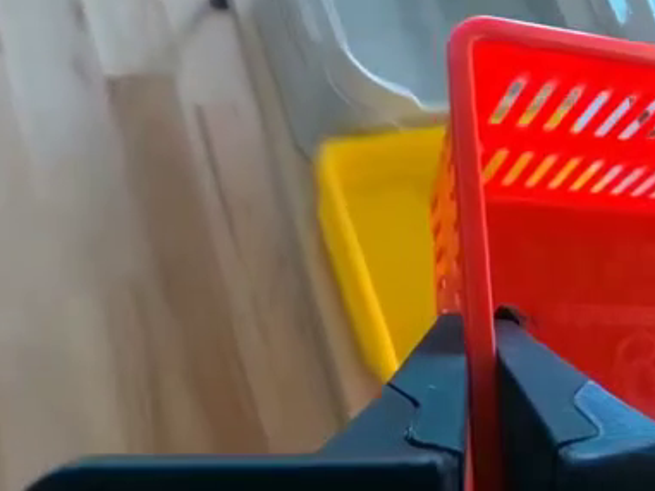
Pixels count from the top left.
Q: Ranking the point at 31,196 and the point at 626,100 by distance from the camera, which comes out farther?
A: The point at 31,196 sits farther back.
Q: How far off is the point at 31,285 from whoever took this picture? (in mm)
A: 306 mm from the camera.
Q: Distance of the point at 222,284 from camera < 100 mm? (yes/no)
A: no
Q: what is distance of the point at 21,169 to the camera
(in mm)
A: Depth: 320 mm.
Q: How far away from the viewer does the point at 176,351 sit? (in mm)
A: The depth is 316 mm.
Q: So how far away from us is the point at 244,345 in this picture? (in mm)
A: The camera is 327 mm from the point at 244,345.
